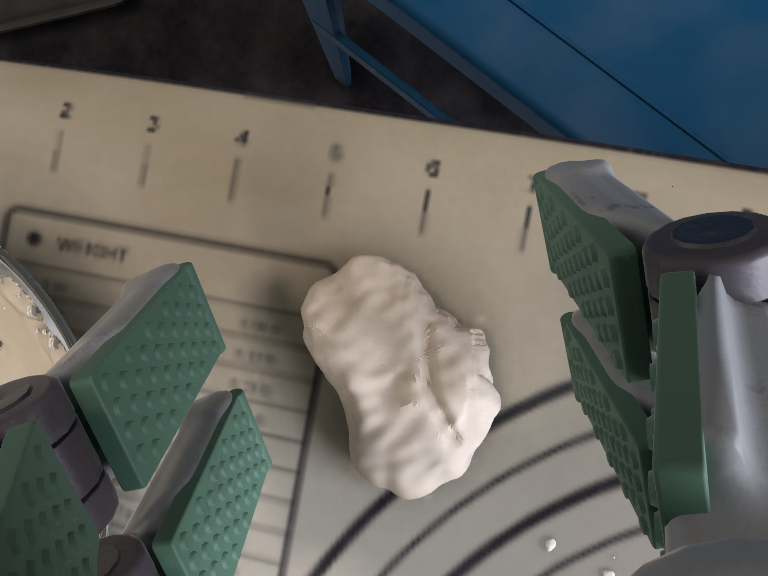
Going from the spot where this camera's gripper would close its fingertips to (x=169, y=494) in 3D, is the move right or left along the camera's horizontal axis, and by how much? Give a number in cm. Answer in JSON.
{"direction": "left", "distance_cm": 3.7}

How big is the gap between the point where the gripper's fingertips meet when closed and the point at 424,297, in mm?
36

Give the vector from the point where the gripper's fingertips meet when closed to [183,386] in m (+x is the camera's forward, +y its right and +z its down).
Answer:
(-0.007, -0.036, 0.003)

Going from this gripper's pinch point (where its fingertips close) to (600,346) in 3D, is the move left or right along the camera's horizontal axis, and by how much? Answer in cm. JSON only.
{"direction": "right", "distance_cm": 3.8}

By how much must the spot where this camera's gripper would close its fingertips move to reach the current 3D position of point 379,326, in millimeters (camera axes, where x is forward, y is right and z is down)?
(33, -2, -5)

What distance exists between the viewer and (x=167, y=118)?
18.4 centimetres

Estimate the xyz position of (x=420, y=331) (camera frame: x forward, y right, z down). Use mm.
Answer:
(160, 8, 10)

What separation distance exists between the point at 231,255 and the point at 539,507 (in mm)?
101

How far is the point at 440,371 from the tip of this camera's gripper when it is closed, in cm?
3.3

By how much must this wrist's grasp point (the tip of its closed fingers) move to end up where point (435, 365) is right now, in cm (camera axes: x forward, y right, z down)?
(3.1, 1.1, 0.4)

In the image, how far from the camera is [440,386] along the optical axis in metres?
0.158

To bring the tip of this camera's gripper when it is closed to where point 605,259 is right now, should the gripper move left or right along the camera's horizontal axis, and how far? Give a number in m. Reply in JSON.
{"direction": "right", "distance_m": 0.027}

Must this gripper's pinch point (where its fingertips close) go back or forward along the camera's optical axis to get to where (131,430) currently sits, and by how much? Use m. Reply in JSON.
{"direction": "back", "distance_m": 0.028}

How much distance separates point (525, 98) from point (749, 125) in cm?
8.9

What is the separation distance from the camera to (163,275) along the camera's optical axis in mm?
129

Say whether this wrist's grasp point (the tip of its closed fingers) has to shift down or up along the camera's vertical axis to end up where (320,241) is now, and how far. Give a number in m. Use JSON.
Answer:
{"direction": "up", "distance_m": 0.026}

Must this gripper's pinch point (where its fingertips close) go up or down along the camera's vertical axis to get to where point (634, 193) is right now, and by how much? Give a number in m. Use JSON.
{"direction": "up", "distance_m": 0.029}

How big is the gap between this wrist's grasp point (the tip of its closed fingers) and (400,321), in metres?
0.031

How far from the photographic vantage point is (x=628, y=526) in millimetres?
166
